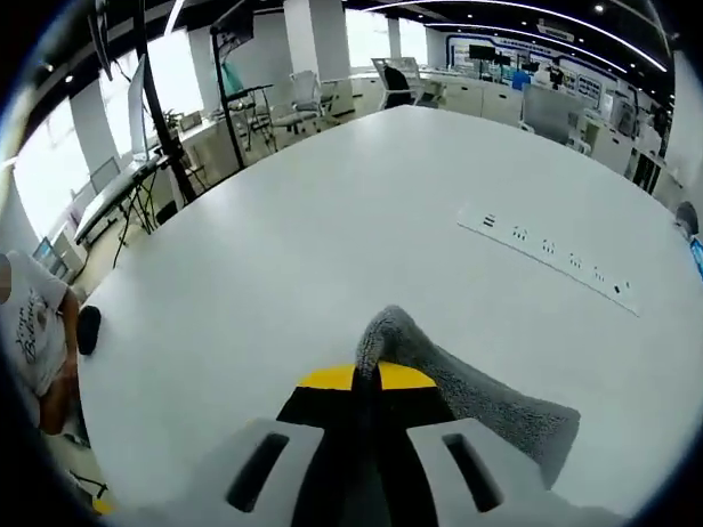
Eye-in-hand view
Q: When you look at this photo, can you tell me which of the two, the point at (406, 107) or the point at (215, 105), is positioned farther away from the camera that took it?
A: The point at (215, 105).
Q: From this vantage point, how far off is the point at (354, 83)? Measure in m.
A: ~3.08 meters.
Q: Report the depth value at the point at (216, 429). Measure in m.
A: ~0.14 meters.
